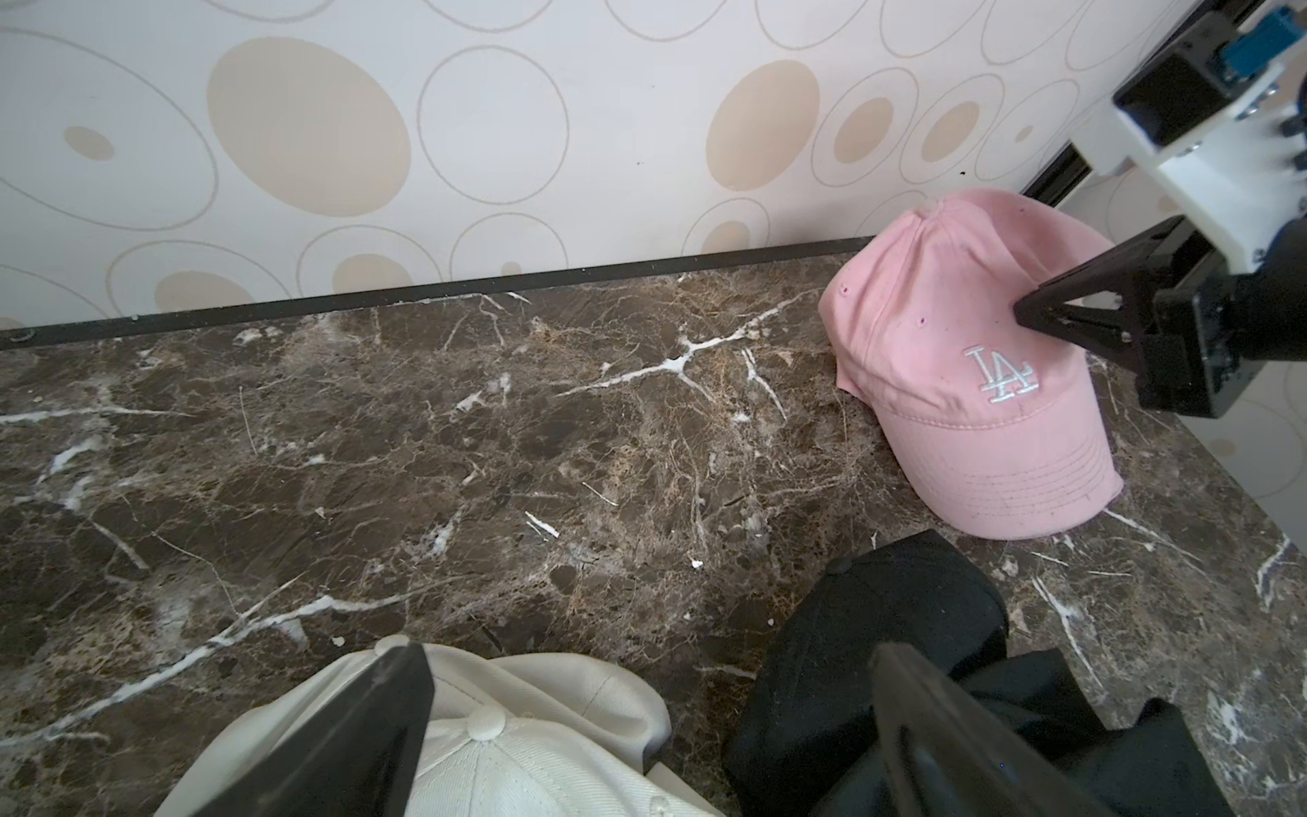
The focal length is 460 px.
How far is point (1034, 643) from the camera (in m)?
0.32
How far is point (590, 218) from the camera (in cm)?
41.1
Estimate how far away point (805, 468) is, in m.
0.35
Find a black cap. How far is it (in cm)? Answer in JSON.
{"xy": [909, 594], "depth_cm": 24.4}
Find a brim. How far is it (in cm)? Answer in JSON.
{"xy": [1018, 481], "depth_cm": 30.9}
